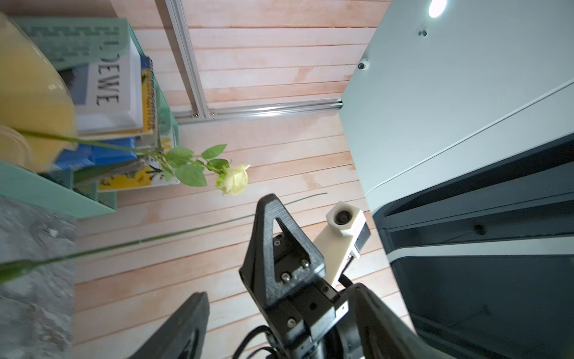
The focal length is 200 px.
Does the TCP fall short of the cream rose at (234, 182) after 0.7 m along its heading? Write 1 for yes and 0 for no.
0

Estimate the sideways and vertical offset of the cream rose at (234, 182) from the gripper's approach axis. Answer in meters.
0.097 m to the left / 0.098 m down

